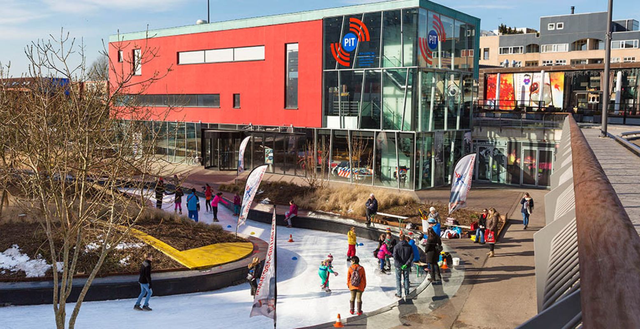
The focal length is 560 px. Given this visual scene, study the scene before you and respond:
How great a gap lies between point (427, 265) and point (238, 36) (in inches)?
1156

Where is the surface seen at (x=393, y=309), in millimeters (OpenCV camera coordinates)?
(1672, 3302, 12812)

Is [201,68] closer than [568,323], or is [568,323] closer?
[568,323]

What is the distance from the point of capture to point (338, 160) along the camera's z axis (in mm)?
34469

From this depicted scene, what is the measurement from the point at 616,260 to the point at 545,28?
283ft

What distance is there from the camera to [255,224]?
2478cm

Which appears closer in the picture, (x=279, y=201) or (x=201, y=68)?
(x=279, y=201)

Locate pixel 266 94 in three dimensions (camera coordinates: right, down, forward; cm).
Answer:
(-371, -484, 3894)

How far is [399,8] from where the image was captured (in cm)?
3125

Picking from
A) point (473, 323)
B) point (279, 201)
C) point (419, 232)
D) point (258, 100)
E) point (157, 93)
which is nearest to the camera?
point (473, 323)

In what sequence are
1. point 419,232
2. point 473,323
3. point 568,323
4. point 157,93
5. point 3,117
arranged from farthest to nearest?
point 157,93 → point 419,232 → point 3,117 → point 473,323 → point 568,323

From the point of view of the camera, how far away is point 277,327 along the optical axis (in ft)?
41.9

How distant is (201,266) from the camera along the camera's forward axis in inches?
631

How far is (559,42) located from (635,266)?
3378 inches

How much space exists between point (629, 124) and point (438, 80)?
49.5ft

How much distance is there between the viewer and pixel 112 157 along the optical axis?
12445 mm

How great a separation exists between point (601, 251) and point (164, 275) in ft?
49.4

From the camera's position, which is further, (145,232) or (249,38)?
(249,38)

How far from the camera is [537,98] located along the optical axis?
42875 millimetres

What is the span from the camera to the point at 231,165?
41.8 meters

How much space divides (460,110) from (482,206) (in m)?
10.1

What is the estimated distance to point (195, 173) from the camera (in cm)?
4059

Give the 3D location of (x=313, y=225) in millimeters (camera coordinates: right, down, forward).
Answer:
(-293, 2545, 23531)
